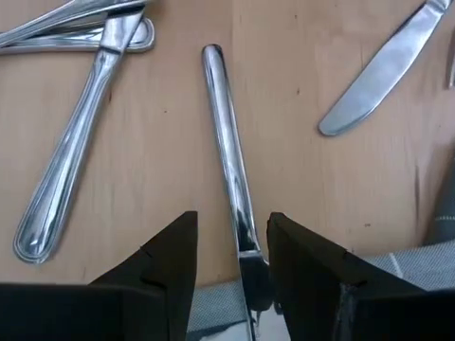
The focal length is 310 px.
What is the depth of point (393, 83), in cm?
16.8
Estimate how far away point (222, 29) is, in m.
0.17
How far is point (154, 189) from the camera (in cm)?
15.4
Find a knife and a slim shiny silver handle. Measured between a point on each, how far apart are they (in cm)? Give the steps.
Knife: pixel (387, 67), depth: about 17.0 cm
Slim shiny silver handle: pixel (44, 219), depth: about 14.7 cm
Gap across the image: about 19.8 cm
Depth gap = 17.0 - 14.7 = 2.3 cm
Total distance = sqrt(gap across the image^2 + depth gap^2) = sqrt(19.8^2 + 2.3^2) = 19.9 cm
